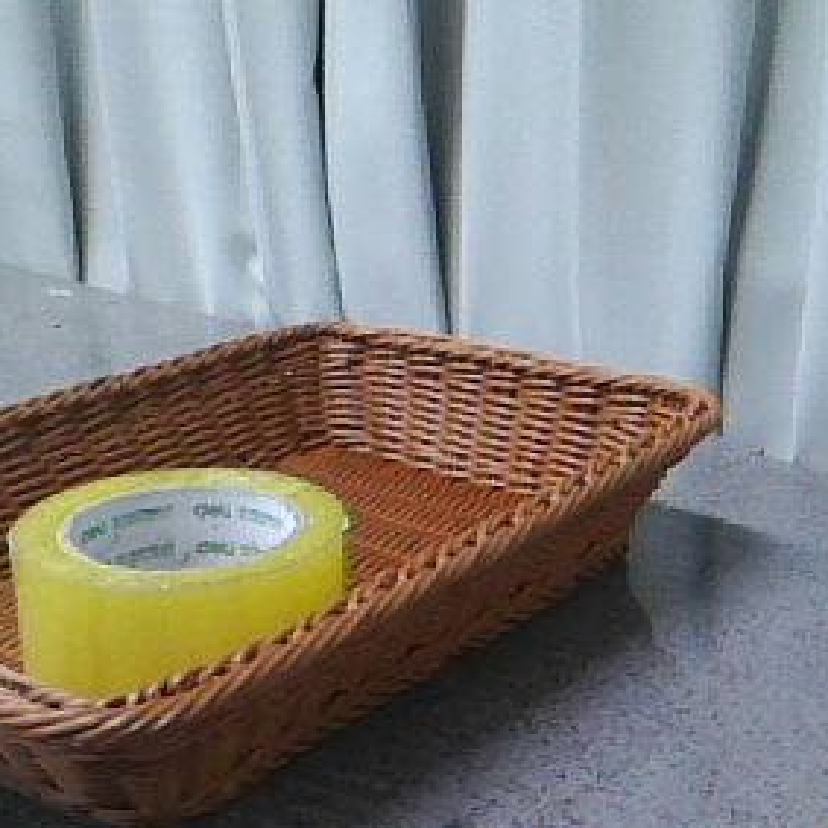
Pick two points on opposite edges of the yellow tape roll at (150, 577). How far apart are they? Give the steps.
Real span ≈ 10.4 cm
Opposite edges: (17, 600), (344, 549)
Span in the image = √((344 − 17)² + (600 − 549)²) = 331 px
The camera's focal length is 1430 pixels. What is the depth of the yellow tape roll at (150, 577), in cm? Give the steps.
Distance = focal length × real span ÷ span in the image = 1430 × 10.4 ÷ 331 = 44.9 cm
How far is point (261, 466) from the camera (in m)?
0.674
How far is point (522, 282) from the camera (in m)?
0.797
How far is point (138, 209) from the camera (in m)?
0.989
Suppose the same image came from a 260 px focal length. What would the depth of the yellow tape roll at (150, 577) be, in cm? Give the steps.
Distance = focal length × real span ÷ span in the image = 260 × 10.4 ÷ 331 = 8.2 cm
